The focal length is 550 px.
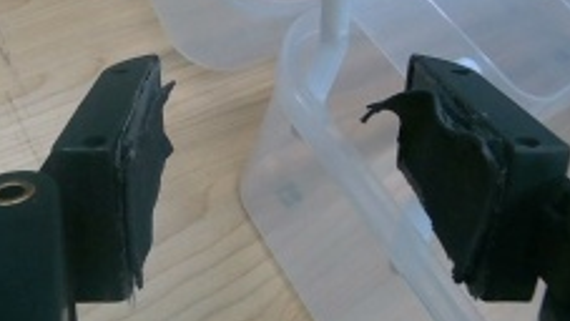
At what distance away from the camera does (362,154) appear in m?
0.32

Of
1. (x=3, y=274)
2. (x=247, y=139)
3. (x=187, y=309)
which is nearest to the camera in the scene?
(x=3, y=274)

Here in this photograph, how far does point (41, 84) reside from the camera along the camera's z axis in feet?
0.91

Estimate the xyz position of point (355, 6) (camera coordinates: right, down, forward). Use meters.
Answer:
(0.023, -0.052, 0.180)

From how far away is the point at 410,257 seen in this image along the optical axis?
17.5 cm

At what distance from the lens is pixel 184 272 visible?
254 mm

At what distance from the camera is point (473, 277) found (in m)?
0.10

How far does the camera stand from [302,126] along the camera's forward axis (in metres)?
0.19

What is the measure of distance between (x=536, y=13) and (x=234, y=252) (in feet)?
0.55

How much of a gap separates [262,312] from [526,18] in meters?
0.17

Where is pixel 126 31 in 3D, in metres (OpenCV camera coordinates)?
(-0.094, -0.076, 0.311)

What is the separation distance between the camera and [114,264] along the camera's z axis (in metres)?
0.08

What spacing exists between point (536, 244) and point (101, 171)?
2.64 inches

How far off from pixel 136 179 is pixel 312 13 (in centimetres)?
13.1

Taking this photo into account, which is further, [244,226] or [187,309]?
[244,226]

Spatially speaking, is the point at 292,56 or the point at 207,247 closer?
the point at 292,56

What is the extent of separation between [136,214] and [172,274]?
0.569 ft

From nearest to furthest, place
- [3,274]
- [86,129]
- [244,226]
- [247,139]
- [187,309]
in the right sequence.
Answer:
[3,274], [86,129], [187,309], [244,226], [247,139]

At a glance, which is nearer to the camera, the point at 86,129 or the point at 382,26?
the point at 86,129

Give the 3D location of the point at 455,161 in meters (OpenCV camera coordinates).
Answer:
(0.029, 0.000, 0.096)

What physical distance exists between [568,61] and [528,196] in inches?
5.75

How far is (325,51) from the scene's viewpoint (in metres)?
0.19

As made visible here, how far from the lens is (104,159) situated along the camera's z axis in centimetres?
7.6
